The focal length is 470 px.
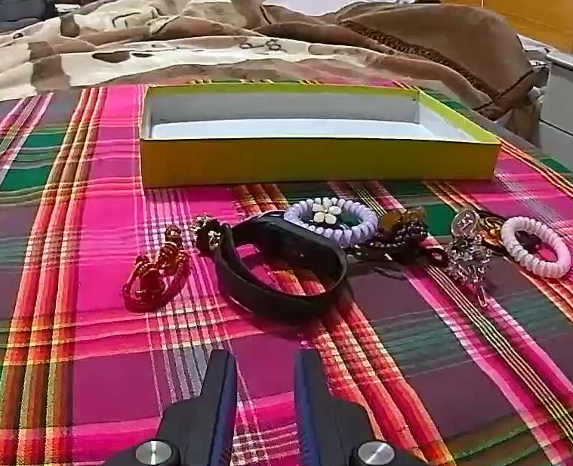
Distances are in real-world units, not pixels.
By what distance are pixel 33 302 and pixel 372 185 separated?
0.237m

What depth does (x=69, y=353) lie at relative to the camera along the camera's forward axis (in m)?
0.172

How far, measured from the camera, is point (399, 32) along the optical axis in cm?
108.1

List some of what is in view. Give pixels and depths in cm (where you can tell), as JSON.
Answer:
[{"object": "black wristband", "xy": [281, 270], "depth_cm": 23.4}, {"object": "red beaded bracelet", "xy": [154, 277]}]

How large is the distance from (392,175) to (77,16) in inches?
50.99

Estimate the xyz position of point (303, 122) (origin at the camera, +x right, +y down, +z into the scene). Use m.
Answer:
(0.016, -0.105, 0.434)

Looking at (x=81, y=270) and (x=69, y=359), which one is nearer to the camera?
(x=69, y=359)

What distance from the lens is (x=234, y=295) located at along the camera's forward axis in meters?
0.207

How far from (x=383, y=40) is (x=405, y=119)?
0.748 m

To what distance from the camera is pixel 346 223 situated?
271 mm

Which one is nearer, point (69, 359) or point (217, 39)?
point (69, 359)

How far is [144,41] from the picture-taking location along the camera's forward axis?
42.56 inches

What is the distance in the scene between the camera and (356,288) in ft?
0.747

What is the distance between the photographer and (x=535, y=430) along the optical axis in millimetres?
154

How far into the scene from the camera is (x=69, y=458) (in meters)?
0.131

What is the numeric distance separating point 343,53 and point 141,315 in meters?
1.042

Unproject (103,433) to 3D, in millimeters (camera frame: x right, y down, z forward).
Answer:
(-63, 70, 142)
